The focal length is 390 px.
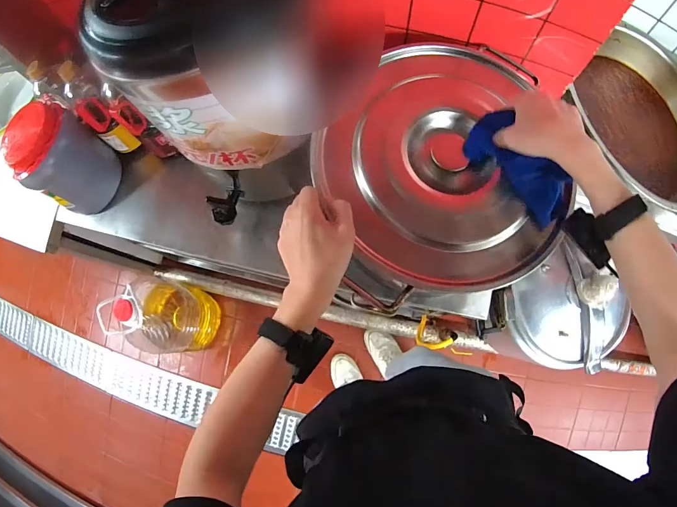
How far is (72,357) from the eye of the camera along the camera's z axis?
153.9 cm

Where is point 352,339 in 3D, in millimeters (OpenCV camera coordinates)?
(53, 331, 1483)

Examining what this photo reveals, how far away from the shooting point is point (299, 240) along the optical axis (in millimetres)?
441

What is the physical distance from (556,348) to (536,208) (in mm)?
471

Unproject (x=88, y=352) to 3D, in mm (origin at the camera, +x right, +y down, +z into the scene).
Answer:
(-1203, 468, 1548)

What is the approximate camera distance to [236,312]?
1.610 meters

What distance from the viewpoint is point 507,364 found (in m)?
1.500

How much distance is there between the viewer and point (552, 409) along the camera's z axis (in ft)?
4.682

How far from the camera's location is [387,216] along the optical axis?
0.490 metres

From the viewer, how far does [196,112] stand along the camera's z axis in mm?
378

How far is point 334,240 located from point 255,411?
20.2 centimetres

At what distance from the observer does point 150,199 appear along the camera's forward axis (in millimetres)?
820

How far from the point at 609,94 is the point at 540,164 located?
580 mm

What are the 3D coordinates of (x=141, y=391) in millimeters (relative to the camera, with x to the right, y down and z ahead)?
(-884, 615, 1507)

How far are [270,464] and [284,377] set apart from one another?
29.4 cm

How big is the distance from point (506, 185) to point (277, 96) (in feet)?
1.016

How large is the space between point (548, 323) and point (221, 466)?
733 mm

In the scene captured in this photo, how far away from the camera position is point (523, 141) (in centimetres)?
39.5
